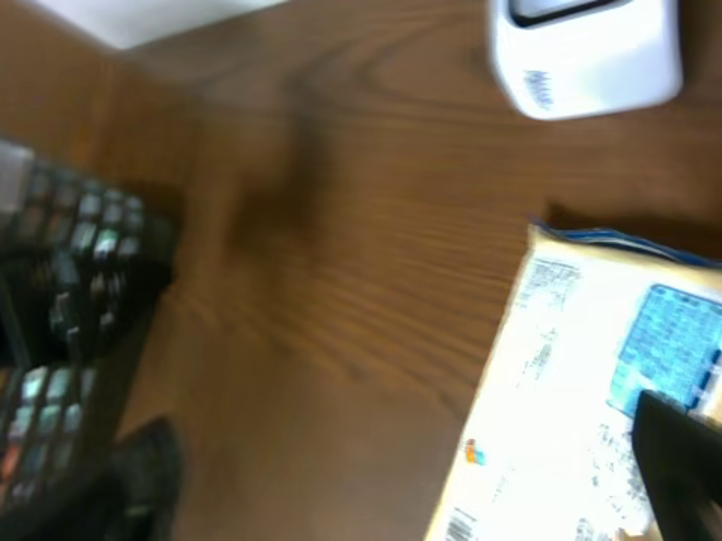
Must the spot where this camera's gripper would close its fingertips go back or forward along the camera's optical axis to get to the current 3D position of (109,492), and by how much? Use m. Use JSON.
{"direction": "back", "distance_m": 0.021}

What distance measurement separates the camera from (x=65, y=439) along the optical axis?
49.7 cm

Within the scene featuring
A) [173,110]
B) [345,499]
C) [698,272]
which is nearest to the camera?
[698,272]

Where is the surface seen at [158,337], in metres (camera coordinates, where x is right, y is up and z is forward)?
(-0.213, -0.071, 0.530)

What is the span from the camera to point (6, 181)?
0.291m

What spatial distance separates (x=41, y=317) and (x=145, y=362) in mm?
270

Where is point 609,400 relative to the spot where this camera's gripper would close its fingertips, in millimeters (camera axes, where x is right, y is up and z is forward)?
(101, -21, 108)

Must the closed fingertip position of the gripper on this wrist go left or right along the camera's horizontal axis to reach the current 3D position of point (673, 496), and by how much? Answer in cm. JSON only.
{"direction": "right", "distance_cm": 4.7}

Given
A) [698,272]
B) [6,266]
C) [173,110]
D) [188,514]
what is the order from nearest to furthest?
[698,272] → [6,266] → [188,514] → [173,110]

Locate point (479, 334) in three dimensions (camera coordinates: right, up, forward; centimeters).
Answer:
(7.3, -3.9, 29.7)

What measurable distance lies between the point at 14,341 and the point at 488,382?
256 mm

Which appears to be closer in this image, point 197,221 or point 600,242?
point 600,242

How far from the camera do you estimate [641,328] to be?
19.7cm

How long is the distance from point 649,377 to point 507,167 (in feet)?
0.537

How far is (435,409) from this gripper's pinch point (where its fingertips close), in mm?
221

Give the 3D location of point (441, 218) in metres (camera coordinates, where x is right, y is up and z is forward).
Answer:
(0.056, 0.036, 0.335)

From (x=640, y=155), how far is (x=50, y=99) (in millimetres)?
863

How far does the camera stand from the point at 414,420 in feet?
1.027

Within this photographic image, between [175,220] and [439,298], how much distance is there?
1.203ft

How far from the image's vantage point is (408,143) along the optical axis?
0.369m

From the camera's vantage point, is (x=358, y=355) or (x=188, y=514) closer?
(x=358, y=355)

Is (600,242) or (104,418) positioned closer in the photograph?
(600,242)

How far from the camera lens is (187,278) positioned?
523 mm

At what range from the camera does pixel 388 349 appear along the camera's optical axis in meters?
0.338

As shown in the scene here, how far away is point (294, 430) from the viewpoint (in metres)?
0.377

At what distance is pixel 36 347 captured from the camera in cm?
28.0

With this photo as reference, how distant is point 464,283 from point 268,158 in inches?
10.13
